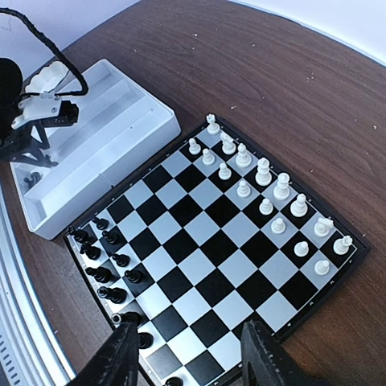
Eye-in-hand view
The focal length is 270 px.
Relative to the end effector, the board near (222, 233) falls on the right.
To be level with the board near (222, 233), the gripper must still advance 19.7 cm.
